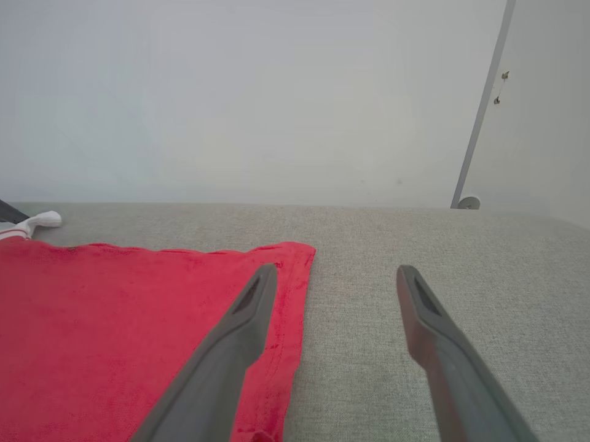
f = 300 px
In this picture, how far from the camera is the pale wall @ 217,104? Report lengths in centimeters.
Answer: 47.8
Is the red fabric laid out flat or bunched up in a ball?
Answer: It is laid out mostly flat.
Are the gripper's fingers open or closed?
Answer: The gripper is open, with a clear gap between its two fingers.
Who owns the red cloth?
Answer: The photo can't show who owns the red cloth.
